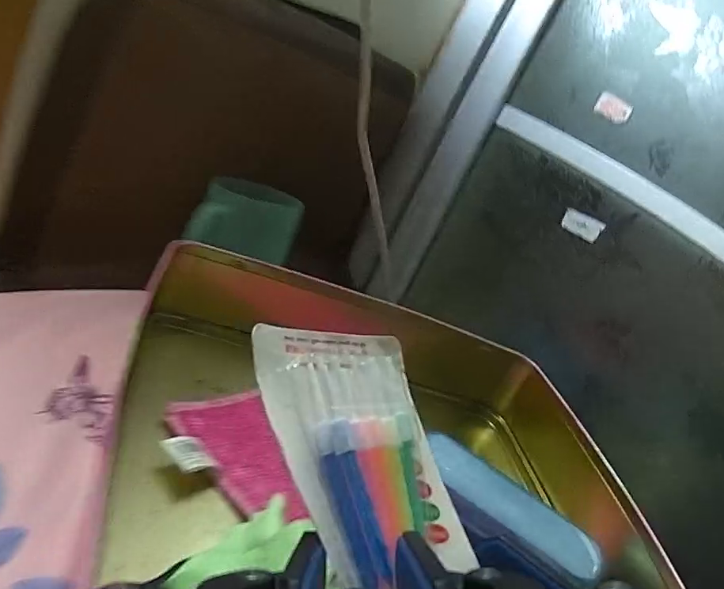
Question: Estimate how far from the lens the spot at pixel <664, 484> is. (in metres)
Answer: The spot at pixel <664, 484> sits about 0.453 m away.

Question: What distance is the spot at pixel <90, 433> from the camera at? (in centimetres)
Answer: It's about 27.9 cm away.

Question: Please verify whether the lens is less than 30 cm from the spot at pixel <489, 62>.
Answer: no

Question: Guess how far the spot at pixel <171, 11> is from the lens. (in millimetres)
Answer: I'd estimate 367 mm.

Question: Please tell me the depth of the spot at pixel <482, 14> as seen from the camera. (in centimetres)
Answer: I'd estimate 56.7 cm.

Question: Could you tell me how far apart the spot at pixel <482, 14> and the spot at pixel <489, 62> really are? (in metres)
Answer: My estimate is 0.058 m.

